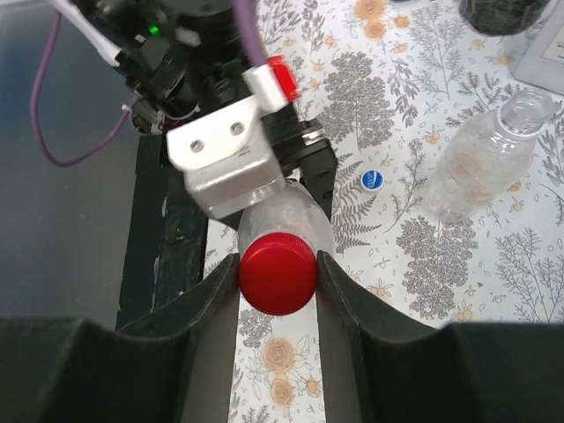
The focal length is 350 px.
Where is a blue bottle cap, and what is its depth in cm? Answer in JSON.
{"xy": [371, 180], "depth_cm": 43.2}
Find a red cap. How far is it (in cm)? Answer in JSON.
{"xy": [278, 263], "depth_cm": 12.6}
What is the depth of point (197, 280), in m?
0.471
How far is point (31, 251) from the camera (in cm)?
54.8
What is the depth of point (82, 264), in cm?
51.8
